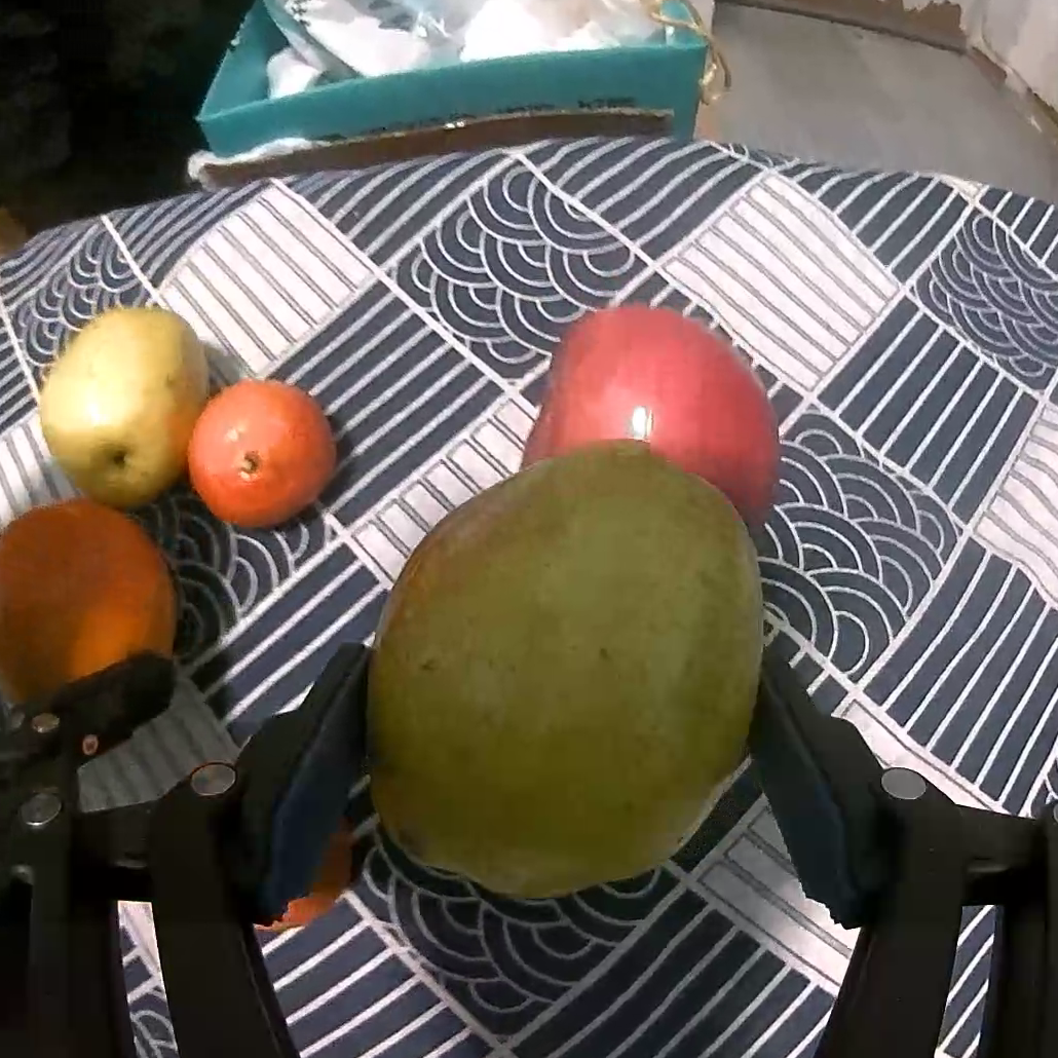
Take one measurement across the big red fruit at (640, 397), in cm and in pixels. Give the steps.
True span ≈ 5.5 cm
Opposite edges: (551, 375), (777, 433)
Apparent span = sqrt((777 - 551)^2 + (433 - 375)^2) = 233 px
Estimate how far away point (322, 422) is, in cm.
17.6
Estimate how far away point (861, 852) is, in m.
0.061
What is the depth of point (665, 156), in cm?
23.1
